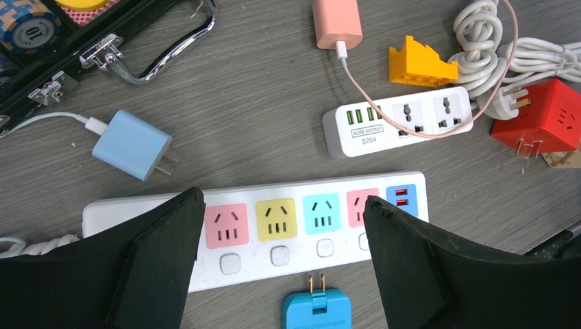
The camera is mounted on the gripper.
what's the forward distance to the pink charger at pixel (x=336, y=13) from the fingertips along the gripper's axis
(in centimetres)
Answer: 20.3 centimetres
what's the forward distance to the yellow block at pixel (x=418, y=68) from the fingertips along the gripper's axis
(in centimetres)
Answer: 18.1 centimetres
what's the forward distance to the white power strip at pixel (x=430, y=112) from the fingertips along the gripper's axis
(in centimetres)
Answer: 15.1 centimetres
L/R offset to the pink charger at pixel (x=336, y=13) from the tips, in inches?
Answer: 1.8 inches to the right
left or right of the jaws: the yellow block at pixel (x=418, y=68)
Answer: Right
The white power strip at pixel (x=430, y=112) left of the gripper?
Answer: No
